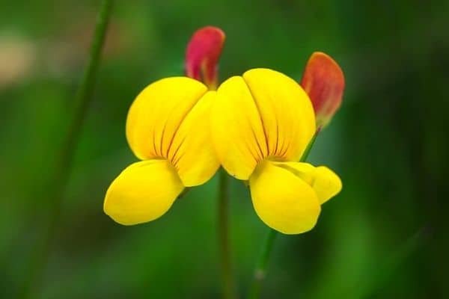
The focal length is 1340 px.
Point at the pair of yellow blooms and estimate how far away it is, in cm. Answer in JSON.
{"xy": [227, 140], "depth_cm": 12.8}
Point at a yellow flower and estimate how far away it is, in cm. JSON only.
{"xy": [271, 148], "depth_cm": 13.4}
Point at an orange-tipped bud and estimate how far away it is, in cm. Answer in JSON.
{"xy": [323, 86], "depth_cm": 13.7}
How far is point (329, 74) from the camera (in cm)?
13.6
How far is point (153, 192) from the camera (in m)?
0.130
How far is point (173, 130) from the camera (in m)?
0.134
